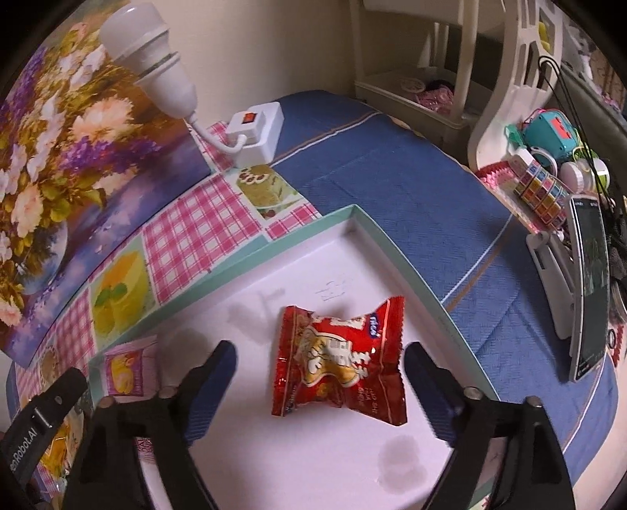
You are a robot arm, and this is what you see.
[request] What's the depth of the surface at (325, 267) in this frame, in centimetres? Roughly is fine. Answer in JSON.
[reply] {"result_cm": 18}
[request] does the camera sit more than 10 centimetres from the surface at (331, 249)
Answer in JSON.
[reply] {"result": true}
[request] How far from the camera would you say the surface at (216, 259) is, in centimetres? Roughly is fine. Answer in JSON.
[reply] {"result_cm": 20}
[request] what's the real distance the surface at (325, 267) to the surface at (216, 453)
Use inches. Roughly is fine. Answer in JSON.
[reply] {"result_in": 7}
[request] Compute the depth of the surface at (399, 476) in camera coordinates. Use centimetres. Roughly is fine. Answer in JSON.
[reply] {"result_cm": 11}
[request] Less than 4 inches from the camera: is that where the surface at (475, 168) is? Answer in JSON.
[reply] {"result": false}
